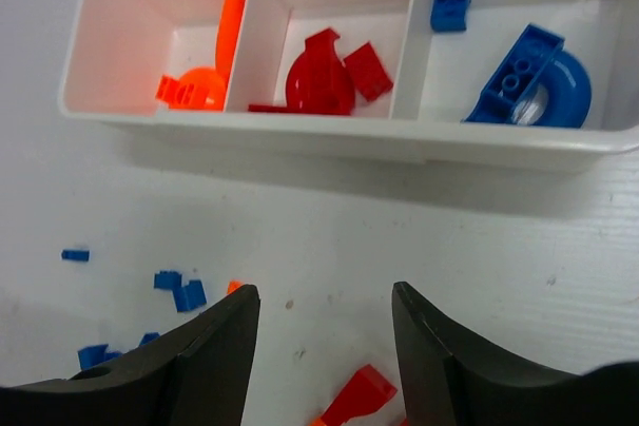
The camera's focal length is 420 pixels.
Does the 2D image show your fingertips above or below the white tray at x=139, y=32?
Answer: Below
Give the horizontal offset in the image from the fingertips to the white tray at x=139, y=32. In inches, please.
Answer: 4.8in left
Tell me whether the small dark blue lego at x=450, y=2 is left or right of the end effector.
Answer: Right
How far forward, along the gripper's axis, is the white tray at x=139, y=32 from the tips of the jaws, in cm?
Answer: Roughly 18.8cm
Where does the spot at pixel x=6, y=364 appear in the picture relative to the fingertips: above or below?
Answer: Below
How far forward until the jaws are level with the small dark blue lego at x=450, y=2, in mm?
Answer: Roughly 128mm
